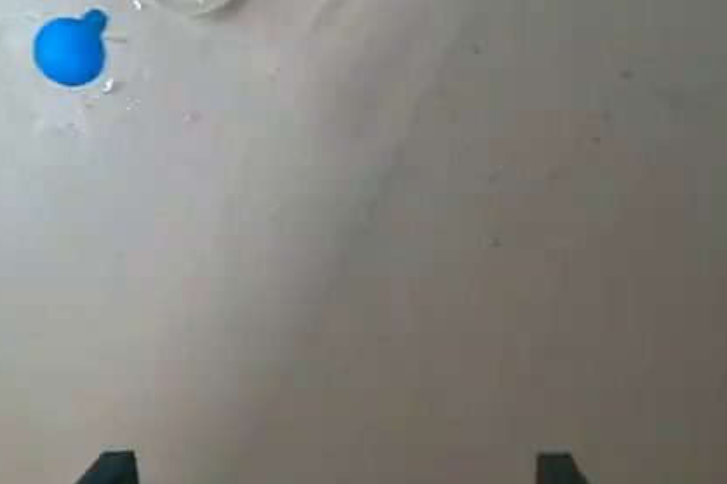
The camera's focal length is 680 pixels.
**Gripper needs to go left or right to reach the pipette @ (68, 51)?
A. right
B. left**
B

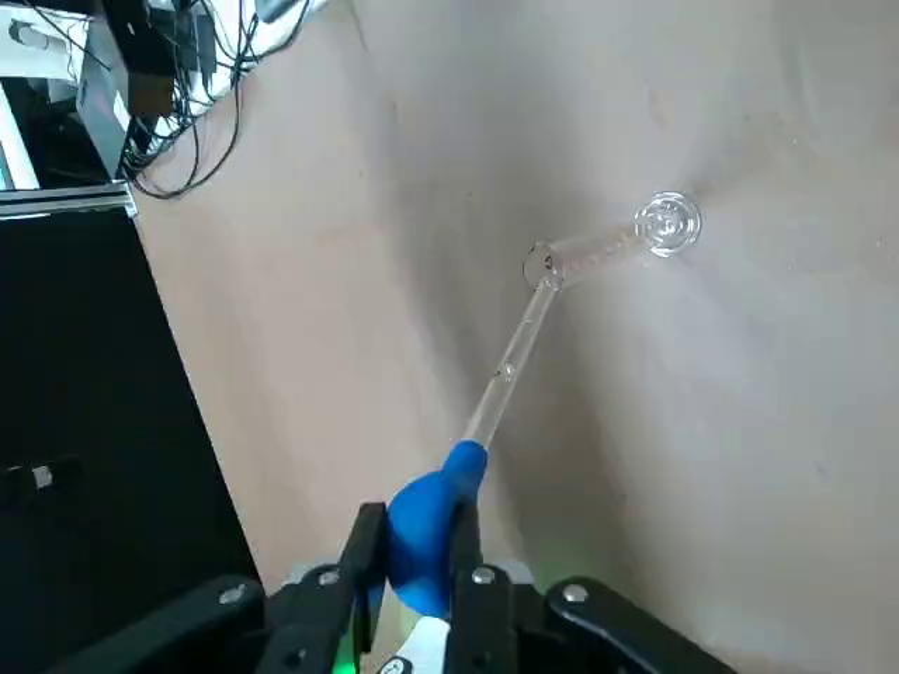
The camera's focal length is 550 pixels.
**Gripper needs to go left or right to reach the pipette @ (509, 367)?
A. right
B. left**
A

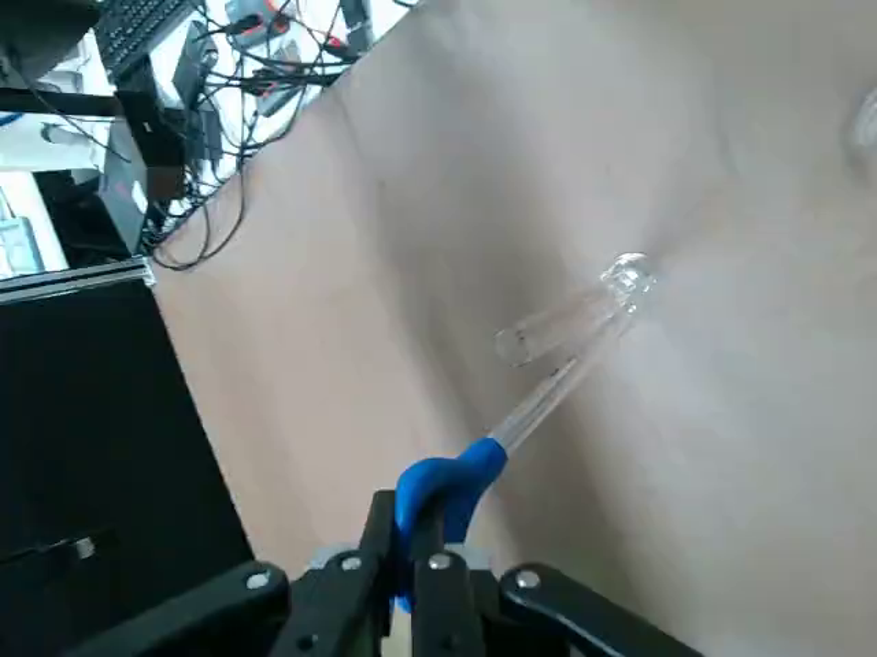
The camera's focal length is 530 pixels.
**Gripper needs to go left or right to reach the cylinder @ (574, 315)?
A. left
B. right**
B

